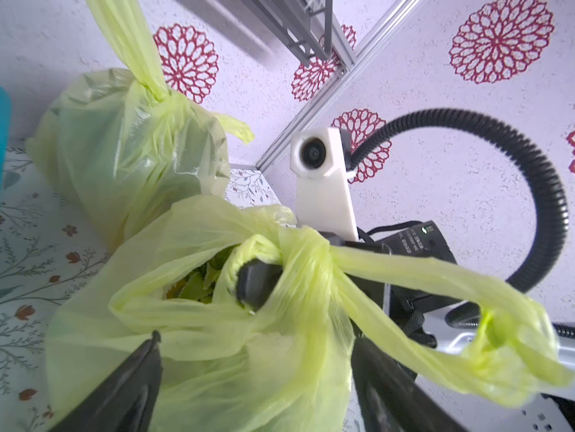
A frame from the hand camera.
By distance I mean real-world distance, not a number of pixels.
(1) how far apart pixel (97, 68) and pixel (404, 389)
Solution: 47.1 cm.
(2) Say the depth of pixel (233, 64).
Solution: 48.0 cm.
(3) how far away is pixel (363, 362) from pixel (134, 39)
Solution: 24.0 cm.
(4) What's the distance from my viewpoint to pixel (404, 389)?
Solution: 7.0 cm.
(5) Estimate the depth separation of pixel (419, 214) relative to pixel (59, 247).
Solution: 43.0 cm.
